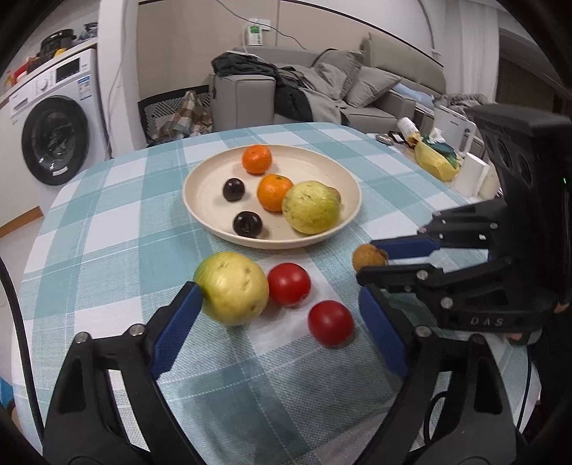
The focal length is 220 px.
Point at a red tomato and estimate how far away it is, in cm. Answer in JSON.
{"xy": [289, 280], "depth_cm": 14.2}
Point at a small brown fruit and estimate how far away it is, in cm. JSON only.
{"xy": [366, 255], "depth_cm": 15.0}
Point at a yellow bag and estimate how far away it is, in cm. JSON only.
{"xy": [429, 160], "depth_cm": 53.7}
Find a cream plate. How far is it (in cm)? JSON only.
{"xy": [203, 199], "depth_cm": 23.6}
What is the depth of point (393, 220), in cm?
24.1
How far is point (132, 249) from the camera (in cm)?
18.2
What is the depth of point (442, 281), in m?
0.097
